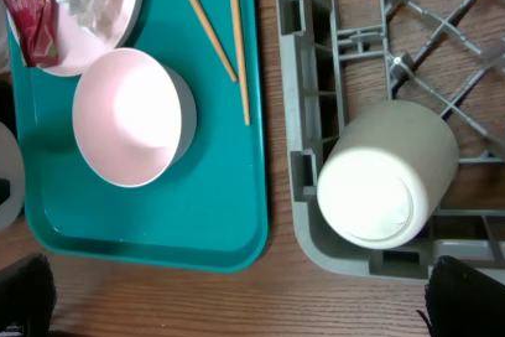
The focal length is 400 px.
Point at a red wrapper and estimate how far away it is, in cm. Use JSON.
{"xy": [32, 11], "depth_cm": 41.7}
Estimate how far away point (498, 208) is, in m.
0.273
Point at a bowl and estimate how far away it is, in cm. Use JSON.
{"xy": [134, 105], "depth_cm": 38.7}
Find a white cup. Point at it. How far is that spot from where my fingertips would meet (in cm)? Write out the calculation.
Where the fingertips would meet: pixel (238, 277), depth ≈ 9.5 cm
White cup: pixel (389, 169), depth ≈ 19.5 cm
Ahead = object depth - fingertip depth = 19.5 - 9.5 = 10.0 cm
Right of the fingertips ≈ 7.3 cm
Down from the fingertips ≈ -1.6 cm
Straight-line distance = sqrt(ahead^2 + right^2 + down^2) = sqrt(10.0^2 + 7.3^2 + (-1.6)^2) = 12.5 cm
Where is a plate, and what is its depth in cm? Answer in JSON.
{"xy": [82, 46], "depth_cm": 41.8}
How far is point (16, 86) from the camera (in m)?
0.458
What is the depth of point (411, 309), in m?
0.304
